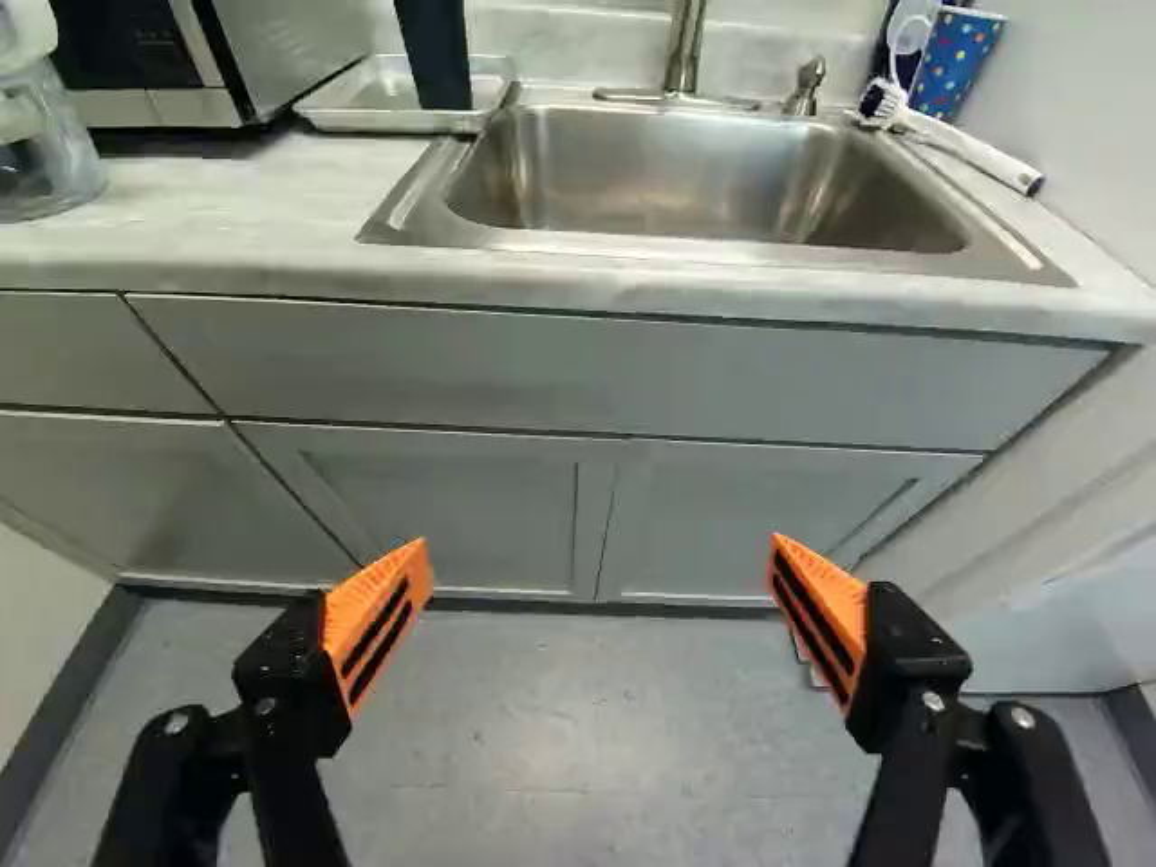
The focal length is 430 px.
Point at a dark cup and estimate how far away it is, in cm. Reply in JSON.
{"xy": [434, 51], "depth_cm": 51.7}
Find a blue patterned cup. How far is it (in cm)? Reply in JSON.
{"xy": [954, 64], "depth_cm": 55.6}
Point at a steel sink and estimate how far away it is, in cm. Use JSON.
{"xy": [705, 177], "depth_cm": 69.6}
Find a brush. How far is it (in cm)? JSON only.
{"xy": [967, 149], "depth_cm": 55.0}
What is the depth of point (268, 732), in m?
0.097
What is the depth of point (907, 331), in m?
0.382
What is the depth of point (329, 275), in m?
0.346
